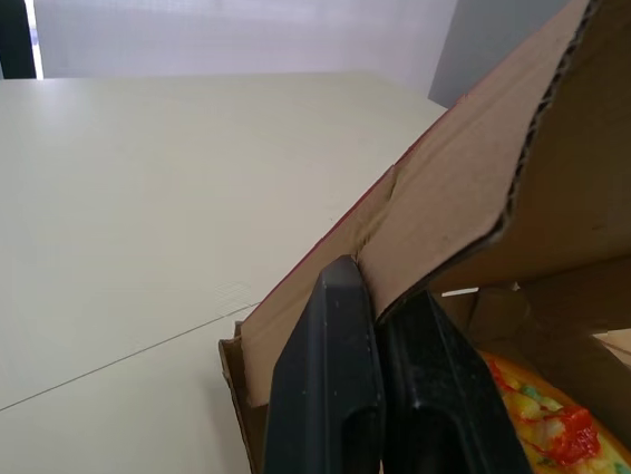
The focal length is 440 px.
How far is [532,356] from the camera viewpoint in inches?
10.44

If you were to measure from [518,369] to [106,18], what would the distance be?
769mm

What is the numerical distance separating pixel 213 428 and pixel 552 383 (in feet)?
0.628

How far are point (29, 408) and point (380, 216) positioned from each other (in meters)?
0.197

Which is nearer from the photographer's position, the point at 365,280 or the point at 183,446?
the point at 365,280

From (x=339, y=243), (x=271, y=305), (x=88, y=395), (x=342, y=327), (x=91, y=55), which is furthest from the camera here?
(x=91, y=55)

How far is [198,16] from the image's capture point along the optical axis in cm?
78.4

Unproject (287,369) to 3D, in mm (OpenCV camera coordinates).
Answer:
(-4, 20, 66)

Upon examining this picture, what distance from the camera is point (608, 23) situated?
6.4cm

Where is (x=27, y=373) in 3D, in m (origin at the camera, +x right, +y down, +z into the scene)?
(-0.138, 0.065, 0.212)

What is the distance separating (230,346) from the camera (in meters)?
0.224

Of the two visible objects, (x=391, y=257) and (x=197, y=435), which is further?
(x=197, y=435)

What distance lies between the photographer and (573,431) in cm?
21.0

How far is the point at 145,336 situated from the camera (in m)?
0.241

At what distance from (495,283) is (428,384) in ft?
0.696

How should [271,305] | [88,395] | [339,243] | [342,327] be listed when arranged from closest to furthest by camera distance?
[342,327]
[339,243]
[271,305]
[88,395]

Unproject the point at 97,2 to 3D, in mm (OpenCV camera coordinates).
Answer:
(-341, -366, 680)

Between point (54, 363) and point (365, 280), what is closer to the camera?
point (365, 280)

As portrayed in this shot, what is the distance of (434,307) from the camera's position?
71mm

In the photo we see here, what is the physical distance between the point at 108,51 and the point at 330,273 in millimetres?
802

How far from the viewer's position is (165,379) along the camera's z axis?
0.728 feet

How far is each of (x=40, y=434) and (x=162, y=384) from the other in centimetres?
5.2

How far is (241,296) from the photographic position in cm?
28.0
